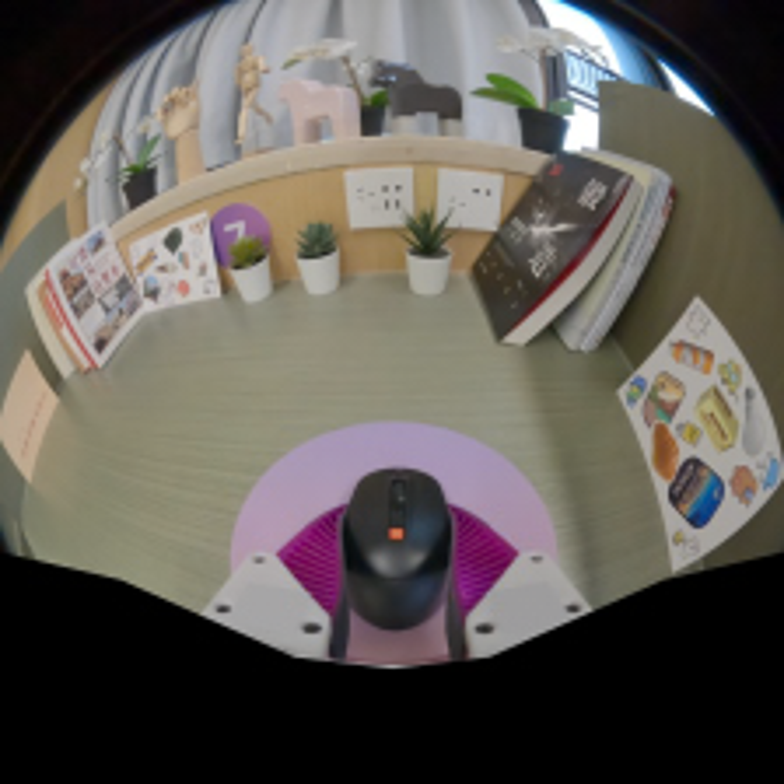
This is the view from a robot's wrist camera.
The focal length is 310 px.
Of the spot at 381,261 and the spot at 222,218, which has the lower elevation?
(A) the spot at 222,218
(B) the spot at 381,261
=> B
